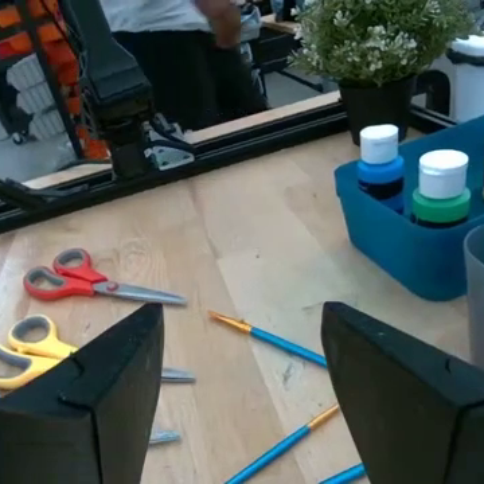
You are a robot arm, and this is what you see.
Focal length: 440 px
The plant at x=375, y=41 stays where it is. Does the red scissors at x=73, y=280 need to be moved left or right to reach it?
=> right
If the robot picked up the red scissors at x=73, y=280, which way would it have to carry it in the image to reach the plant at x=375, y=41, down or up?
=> up
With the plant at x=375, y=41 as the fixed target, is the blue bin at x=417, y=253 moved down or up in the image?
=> up
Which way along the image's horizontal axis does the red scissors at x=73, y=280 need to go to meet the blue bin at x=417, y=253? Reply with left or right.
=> right
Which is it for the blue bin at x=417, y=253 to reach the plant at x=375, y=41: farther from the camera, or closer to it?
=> farther
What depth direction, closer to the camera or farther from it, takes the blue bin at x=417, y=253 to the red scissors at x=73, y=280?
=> farther
